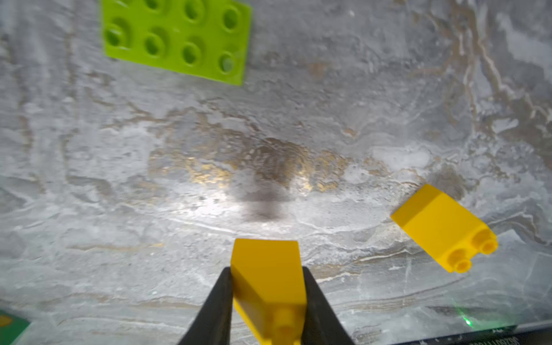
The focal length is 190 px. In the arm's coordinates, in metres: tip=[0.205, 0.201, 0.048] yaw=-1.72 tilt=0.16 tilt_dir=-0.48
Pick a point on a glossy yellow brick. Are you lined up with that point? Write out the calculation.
Glossy yellow brick: at (264, 256)
Going straight down, the gripper lands at: (268, 278)
Error right in the image ≈ -0.002 m
Error up in the image ≈ 0.016 m
Image right, in the arm's axes = (cos(yaw), sin(yaw)) = (cos(-1.72), sin(-1.72)) = (-0.149, -0.989)
Image up, in the arm's axes = (-sin(yaw), cos(yaw)) = (0.989, -0.149)
Move = error right * image right + error up * image up = -0.002 * (-0.149, -0.989) + 0.016 * (0.989, -0.149) = (0.016, 0.000) m
Target = tip + move = (0.205, 0.201) + (0.016, 0.000) = (0.221, 0.201) m
Length of the move = sqrt(0.016^2 + 0.000^2) = 0.016 m
Lined up (within 0.02 m)? 0.016 < 0.02, so yes
